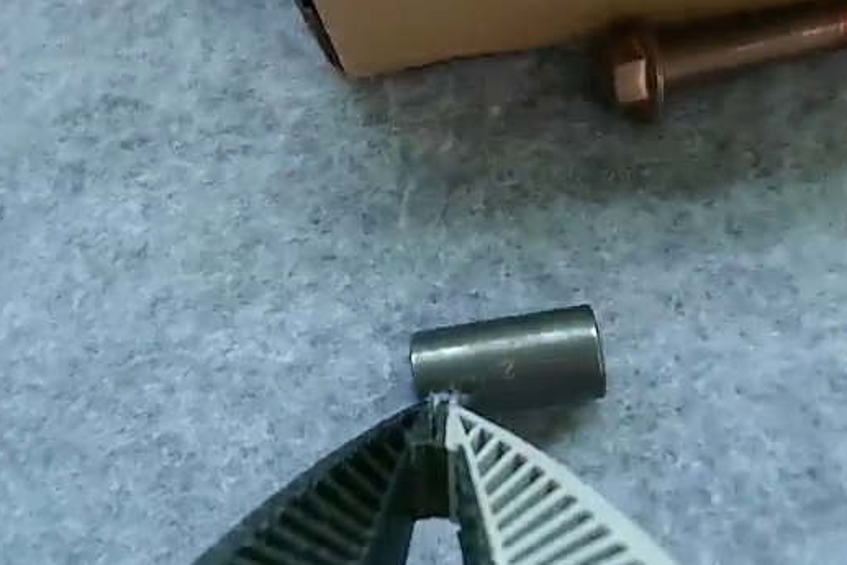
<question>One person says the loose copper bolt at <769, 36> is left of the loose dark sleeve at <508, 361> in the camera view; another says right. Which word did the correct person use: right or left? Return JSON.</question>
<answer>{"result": "right"}</answer>
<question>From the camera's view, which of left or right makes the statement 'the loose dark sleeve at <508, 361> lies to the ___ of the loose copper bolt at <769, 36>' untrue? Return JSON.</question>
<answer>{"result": "right"}</answer>
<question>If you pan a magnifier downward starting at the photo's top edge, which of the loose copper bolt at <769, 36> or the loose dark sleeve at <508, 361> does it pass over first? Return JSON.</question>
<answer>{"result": "the loose copper bolt"}</answer>
